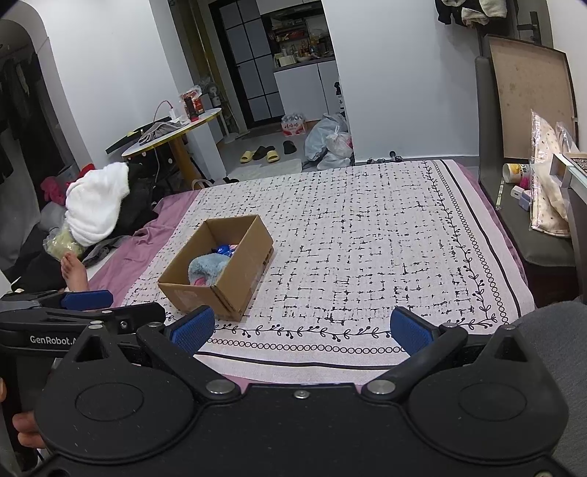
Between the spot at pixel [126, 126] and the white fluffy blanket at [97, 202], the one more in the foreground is the white fluffy blanket at [97, 202].
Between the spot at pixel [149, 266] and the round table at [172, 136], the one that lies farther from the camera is the round table at [172, 136].
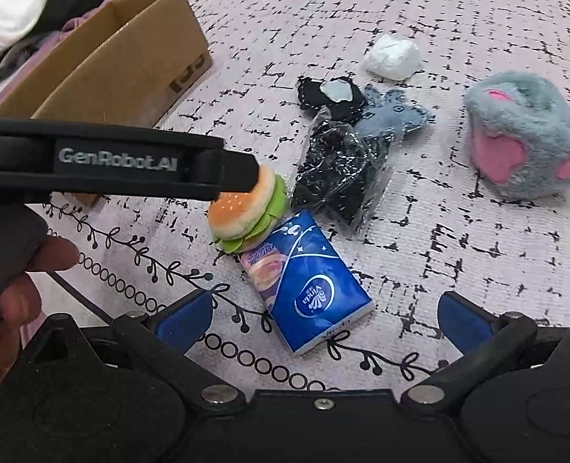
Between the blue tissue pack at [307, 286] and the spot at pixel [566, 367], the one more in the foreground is the spot at pixel [566, 367].
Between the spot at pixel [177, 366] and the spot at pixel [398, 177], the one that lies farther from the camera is the spot at pixel [398, 177].
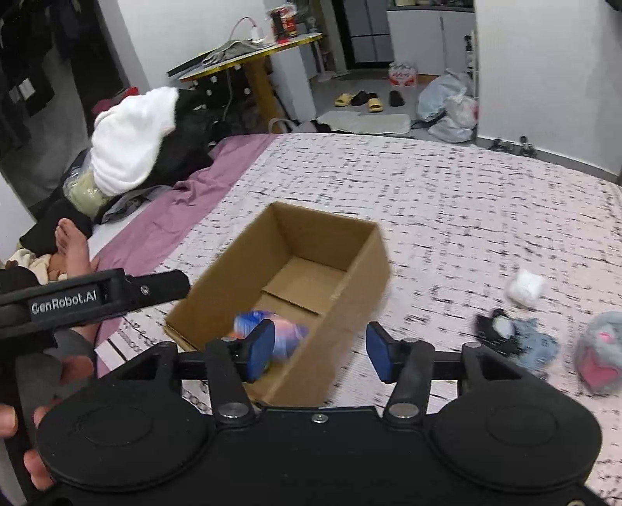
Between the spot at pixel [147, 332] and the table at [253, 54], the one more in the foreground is the spot at pixel [147, 332].
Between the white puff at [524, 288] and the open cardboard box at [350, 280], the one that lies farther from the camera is the white puff.
